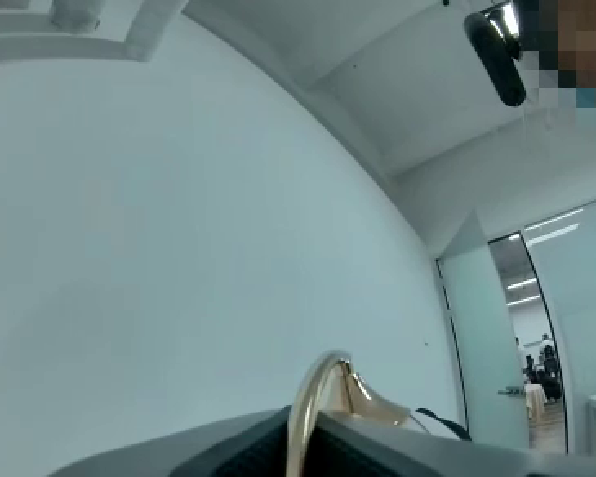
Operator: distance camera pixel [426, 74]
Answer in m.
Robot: 1.841 m.
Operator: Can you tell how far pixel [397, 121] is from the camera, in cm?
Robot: 224.0 cm.
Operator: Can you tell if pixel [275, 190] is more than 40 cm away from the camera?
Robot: Yes.
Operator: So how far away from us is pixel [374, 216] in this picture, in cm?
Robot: 141.4 cm.
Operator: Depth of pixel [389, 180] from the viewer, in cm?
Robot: 276.4 cm.
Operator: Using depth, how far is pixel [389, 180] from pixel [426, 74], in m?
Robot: 1.189 m.
